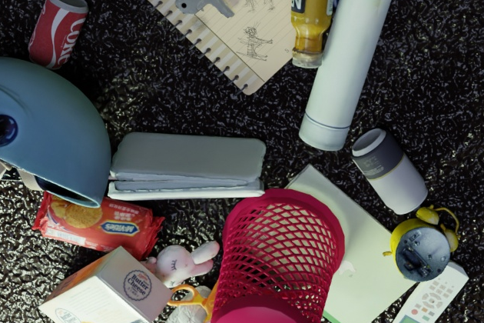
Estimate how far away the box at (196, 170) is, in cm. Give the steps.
Edges: (111, 166), (262, 166)
Actual size ≈ 21.0 cm
Apparent size = 262 - 111 = 151 px
Focal length ≈ 700 px
Depth = focal length · actual size / apparent size = 700 · 21.0 / 151 = 97.4 cm
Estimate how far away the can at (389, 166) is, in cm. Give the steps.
Edges: (362, 134), (417, 208)
Actual size ≈ 12.9 cm
Apparent size = √((417 - 362)² + (208 - 134)²) = 92 px
Depth = focal length · actual size / apparent size = 700 · 12.9 / 92 = 98.2 cm
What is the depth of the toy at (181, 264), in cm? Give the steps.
Edges: (151, 272), (219, 244)
Actual size ≈ 10.7 cm
Apparent size = √((219 - 151)² + (272 - 244)²) = 74 px
Depth = focal length · actual size / apparent size = 700 · 10.7 / 74 = 101.2 cm
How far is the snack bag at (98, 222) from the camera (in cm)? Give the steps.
Edges: (38, 208), (156, 237)
Actual size ≈ 17.5 cm
Apparent size = √((156 - 38)² + (237 - 208)²) = 122 px
Depth = focal length · actual size / apparent size = 700 · 17.5 / 122 = 100.4 cm
